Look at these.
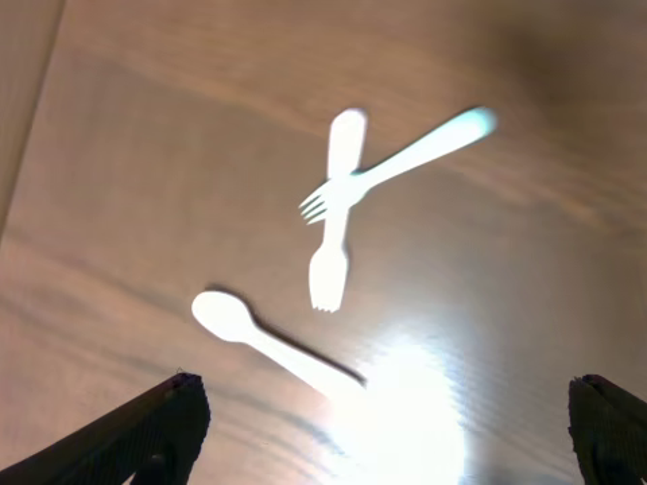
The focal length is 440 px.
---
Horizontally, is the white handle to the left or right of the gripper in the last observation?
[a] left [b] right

b

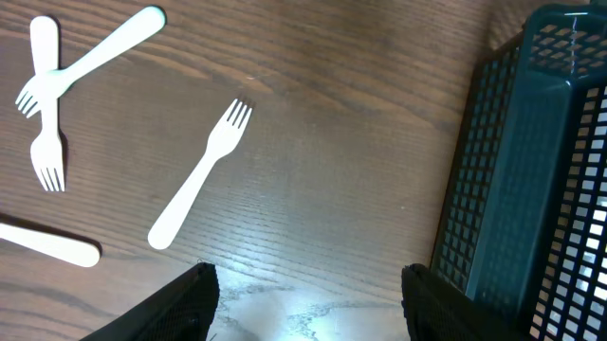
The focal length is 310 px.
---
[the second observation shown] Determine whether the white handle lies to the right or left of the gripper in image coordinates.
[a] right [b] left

b

